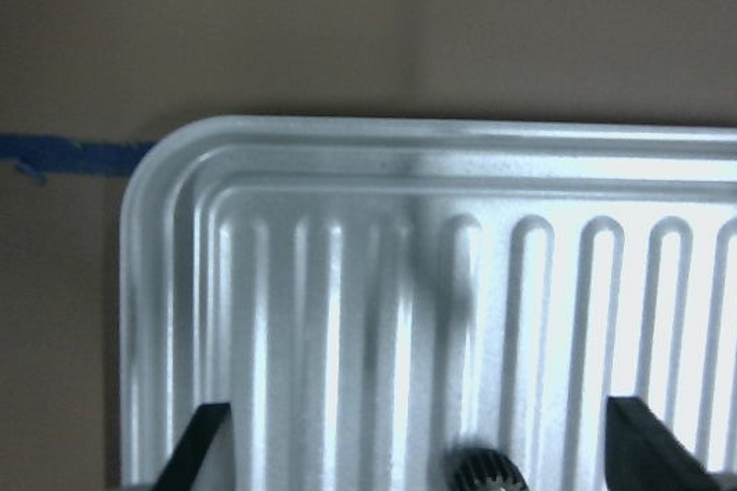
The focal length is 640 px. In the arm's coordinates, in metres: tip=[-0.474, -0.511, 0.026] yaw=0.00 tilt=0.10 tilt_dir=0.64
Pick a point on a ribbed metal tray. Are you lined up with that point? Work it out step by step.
Ribbed metal tray: at (397, 292)
Going straight down, the gripper lands at: (401, 380)
Gap right in the picture: about -0.001 m
Gap up in the picture: about 0.026 m
Picture right, in the arm's axes = (cos(yaw), sin(yaw)) = (cos(0.00), sin(0.00)) = (1.000, 0.000)
Picture up, in the arm's axes = (-sin(yaw), cos(yaw)) = (0.000, 1.000)
Move = gap right * picture right + gap up * picture up = -0.001 * (1.000, 0.000) + 0.026 * (0.000, 1.000) = (-0.001, 0.026) m
Goal = tip + move = (-0.474, -0.511) + (-0.001, 0.026) = (-0.475, -0.485) m
Length of the move = sqrt((-0.001)^2 + 0.026^2) = 0.026 m
Lined up (within 0.02 m)? 0.026 >= 0.02, so no
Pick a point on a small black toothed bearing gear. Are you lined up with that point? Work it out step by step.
Small black toothed bearing gear: at (486, 483)
Going straight down, the gripper lands at: (401, 380)
Gap right in the picture: about 0.021 m
Gap up in the picture: about -0.026 m
Picture right, in the arm's axes = (cos(yaw), sin(yaw)) = (cos(0.00), sin(0.00)) = (1.000, 0.000)
Picture up, in the arm's axes = (-sin(yaw), cos(yaw)) = (0.000, 1.000)
Move = gap right * picture right + gap up * picture up = 0.021 * (1.000, 0.000) + (-0.026) * (0.000, 1.000) = (0.021, -0.026) m
Goal = tip + move = (-0.474, -0.511) + (0.021, -0.026) = (-0.453, -0.537) m
Length of the move = sqrt(0.021^2 + (-0.026)^2) = 0.033 m
Lined up (within 0.02 m)? 0.033 >= 0.02, so no
